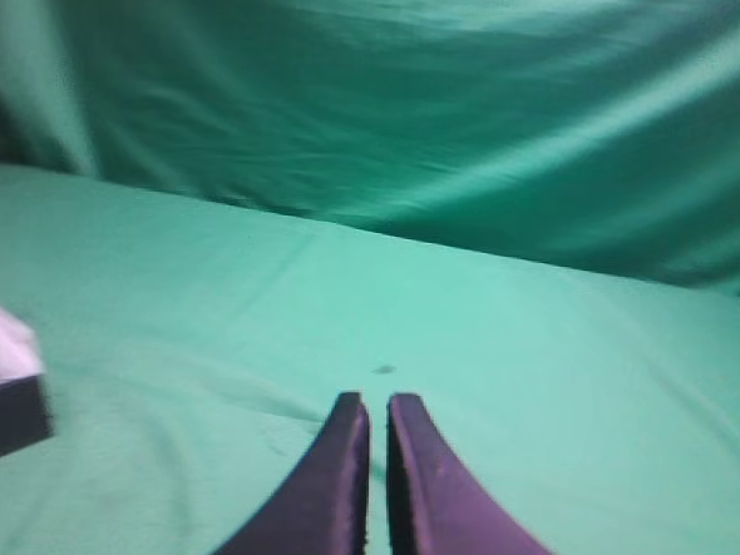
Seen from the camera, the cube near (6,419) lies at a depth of 42.4 cm.
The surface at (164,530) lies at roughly 38.6 cm from the camera.
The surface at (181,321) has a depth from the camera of 58.9 cm.
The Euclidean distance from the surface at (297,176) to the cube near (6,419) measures 44.3 cm.
